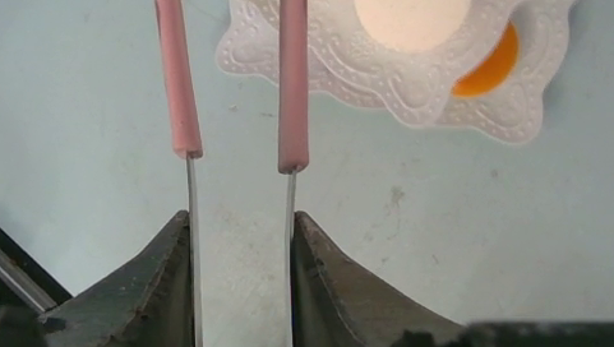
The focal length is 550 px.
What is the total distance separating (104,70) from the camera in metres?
0.495

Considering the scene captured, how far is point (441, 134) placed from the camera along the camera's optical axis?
42.5 cm

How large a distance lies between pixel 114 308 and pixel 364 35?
0.239 meters

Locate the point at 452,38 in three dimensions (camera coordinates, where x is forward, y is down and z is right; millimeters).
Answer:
(276, -66, 70)

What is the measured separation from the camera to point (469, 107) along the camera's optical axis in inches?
15.78

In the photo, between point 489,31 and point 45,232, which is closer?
point 489,31

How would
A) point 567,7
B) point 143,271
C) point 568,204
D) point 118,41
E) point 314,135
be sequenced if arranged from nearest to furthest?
point 143,271, point 567,7, point 568,204, point 314,135, point 118,41

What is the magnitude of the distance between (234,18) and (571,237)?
0.980ft

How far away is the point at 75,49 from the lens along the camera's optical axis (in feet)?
1.645

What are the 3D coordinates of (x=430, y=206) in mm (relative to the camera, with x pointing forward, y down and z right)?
(431, 24, 92)

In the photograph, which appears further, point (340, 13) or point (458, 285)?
point (458, 285)

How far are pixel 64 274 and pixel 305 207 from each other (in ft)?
0.850

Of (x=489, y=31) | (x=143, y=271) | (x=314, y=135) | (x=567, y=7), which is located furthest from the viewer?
(x=314, y=135)

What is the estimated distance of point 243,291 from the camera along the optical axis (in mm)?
477

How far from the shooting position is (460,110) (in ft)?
1.320

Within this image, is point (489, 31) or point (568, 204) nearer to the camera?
point (489, 31)

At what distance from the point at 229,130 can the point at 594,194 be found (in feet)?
0.908

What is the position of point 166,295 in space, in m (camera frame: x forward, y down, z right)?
(0.090, 0.020, -0.023)

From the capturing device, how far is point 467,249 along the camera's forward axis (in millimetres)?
427

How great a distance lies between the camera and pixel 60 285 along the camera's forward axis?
1.744 ft

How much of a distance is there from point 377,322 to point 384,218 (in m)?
0.367

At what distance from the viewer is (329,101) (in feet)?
1.456

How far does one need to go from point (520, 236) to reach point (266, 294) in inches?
8.03
